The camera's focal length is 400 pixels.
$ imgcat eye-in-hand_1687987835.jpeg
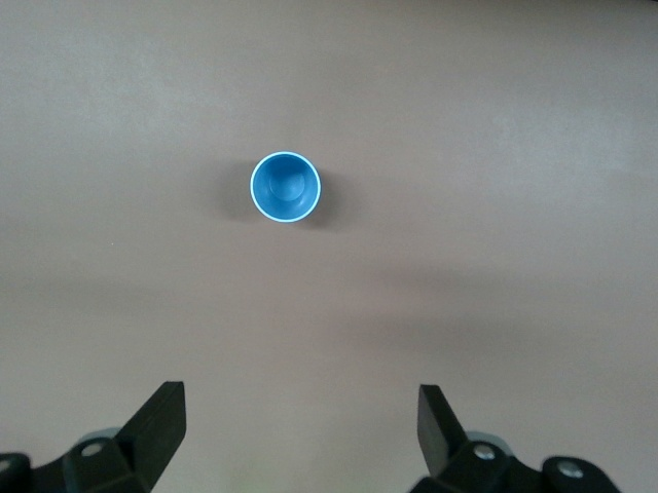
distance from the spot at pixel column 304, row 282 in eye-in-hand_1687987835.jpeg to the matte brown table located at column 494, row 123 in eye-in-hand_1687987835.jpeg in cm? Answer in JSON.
{"value_cm": 35}
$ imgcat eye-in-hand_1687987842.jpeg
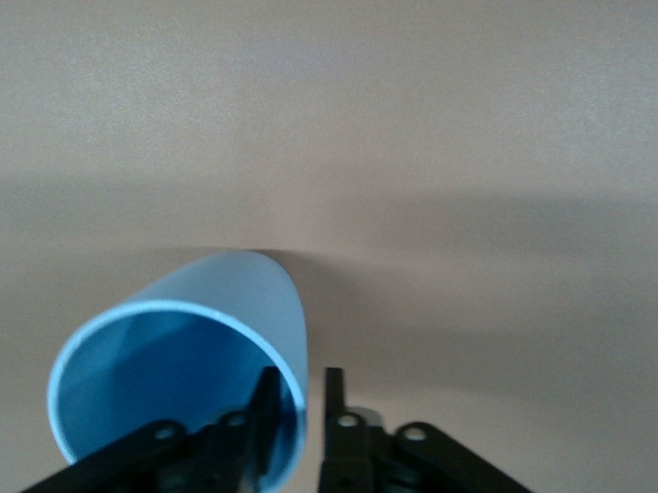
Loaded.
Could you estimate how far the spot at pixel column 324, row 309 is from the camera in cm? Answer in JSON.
{"value_cm": 22}
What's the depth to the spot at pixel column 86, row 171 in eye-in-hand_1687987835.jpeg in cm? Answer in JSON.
{"value_cm": 53}
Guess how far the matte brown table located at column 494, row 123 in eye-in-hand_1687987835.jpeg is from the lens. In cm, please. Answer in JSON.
{"value_cm": 55}
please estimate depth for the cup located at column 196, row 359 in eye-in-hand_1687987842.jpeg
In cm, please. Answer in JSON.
{"value_cm": 19}
